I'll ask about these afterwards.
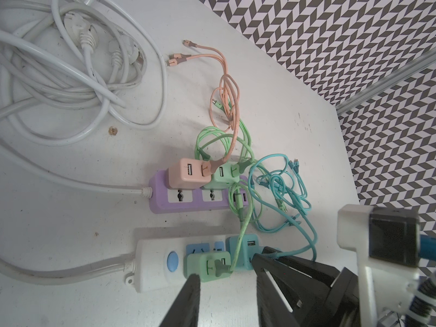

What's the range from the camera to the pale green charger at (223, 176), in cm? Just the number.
23.5
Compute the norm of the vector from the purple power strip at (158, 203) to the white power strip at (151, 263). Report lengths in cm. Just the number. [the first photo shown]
6.3
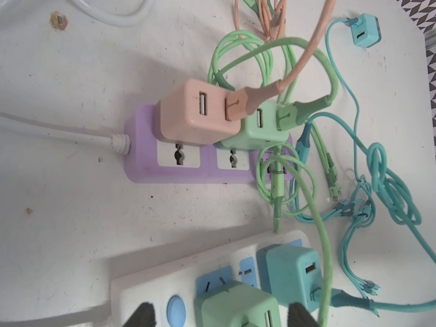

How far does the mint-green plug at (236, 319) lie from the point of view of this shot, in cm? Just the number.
13.6
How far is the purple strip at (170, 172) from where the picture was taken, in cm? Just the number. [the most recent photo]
17.2
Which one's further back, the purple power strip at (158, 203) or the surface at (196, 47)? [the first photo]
surface at (196, 47)
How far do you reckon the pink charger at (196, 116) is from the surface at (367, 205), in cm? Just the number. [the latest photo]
34.2
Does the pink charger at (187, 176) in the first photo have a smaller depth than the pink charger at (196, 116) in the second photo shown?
no
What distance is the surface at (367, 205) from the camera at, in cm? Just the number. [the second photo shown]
36.7
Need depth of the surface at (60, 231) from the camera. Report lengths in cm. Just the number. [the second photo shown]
15.4
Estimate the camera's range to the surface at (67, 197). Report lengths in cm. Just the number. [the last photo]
16.0
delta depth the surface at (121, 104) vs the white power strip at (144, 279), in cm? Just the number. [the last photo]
3.5
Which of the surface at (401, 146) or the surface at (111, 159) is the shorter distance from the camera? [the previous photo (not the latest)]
surface at (111, 159)
